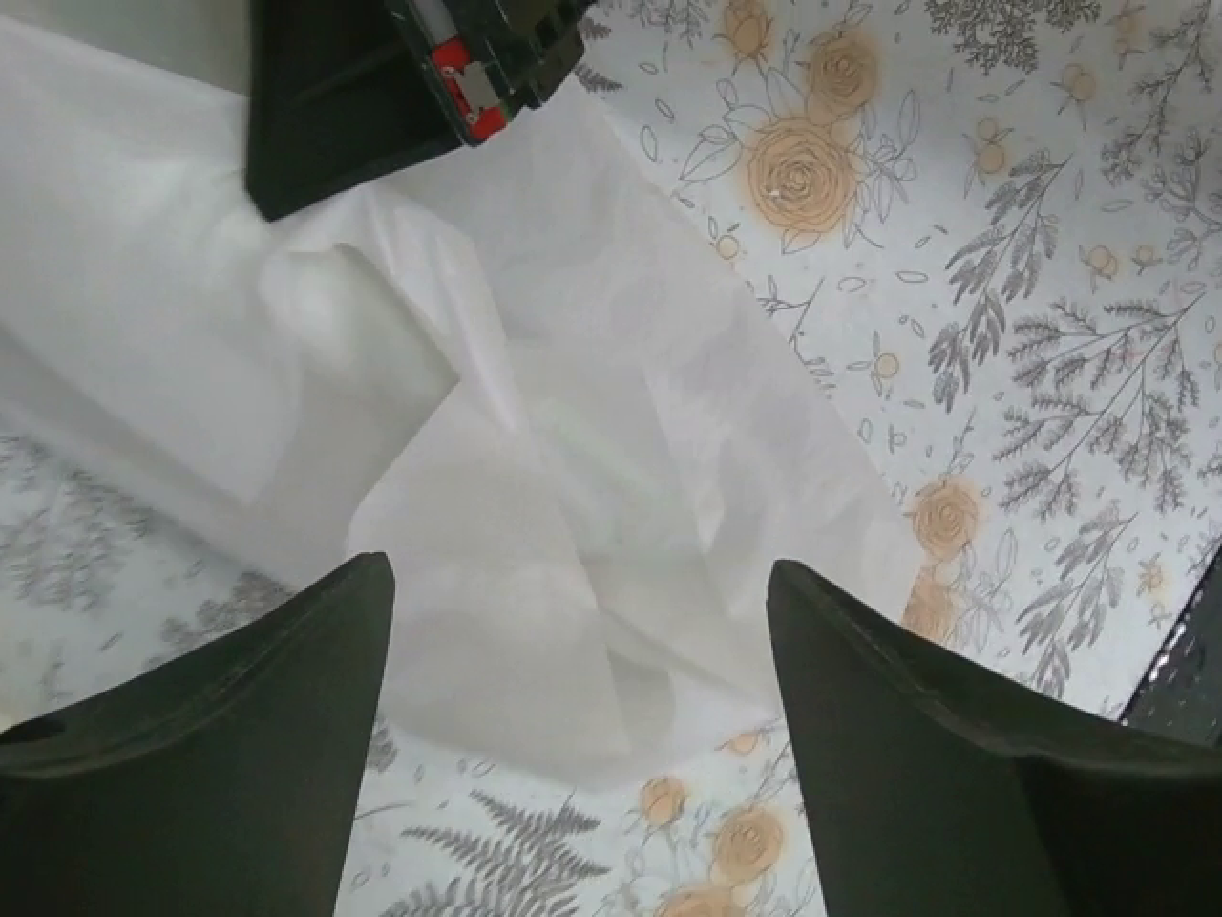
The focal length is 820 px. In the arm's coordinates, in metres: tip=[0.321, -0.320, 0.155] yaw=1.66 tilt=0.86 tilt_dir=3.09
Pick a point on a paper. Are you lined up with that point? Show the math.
Paper: pixel (459, 373)
Spot straight below the gripper: (526, 515)
Gap right in the picture ≈ -0.022 m
Gap up in the picture ≈ 0.045 m
Picture right, in the arm's axes = (cos(yaw), sin(yaw)) = (cos(1.66), sin(1.66)) = (-0.089, 0.996)
Picture up, in the arm's axes = (-sin(yaw), cos(yaw)) = (-0.996, -0.089)
Move = gap right * picture right + gap up * picture up = -0.022 * (-0.089, 0.996) + 0.045 * (-0.996, -0.089) = (-0.043, -0.026) m
Goal = tip + move = (0.321, -0.320) + (-0.043, -0.026) = (0.278, -0.346) m
Length of the move = sqrt((-0.043)^2 + (-0.026)^2) = 0.050 m
Lined up (within 0.02 m)? 0.050 >= 0.02, so no
